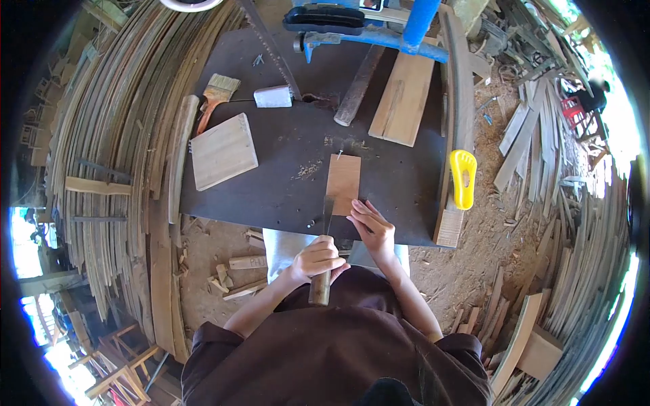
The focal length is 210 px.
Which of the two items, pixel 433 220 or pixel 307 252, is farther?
pixel 433 220

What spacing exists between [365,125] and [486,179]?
132.8cm

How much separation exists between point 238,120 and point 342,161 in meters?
0.263

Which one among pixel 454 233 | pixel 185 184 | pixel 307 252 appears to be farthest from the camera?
pixel 185 184

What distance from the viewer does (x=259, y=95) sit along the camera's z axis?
434 mm

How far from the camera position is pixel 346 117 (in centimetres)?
43.3

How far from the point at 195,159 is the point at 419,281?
132.8 centimetres

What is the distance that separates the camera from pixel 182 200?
1.594 ft

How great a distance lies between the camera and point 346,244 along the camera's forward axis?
0.801m

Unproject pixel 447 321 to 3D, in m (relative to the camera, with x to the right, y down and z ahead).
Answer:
(0.860, 0.836, 1.143)

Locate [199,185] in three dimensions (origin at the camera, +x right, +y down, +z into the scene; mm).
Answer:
(-324, -53, 447)

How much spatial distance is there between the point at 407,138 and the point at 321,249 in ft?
0.966

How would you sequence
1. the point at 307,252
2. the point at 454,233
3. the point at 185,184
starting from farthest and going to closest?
the point at 185,184 > the point at 454,233 > the point at 307,252

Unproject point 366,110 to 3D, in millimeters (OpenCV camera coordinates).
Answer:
(93, -231, 456)

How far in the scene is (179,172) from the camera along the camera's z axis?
17.39 inches

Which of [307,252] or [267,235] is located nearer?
[307,252]

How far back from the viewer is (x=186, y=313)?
115.9 cm

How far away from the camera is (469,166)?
1.152ft

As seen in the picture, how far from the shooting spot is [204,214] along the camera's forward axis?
0.476m

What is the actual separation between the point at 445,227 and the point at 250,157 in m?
0.477

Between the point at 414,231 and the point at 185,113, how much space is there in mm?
667

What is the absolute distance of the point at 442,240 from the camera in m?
0.428
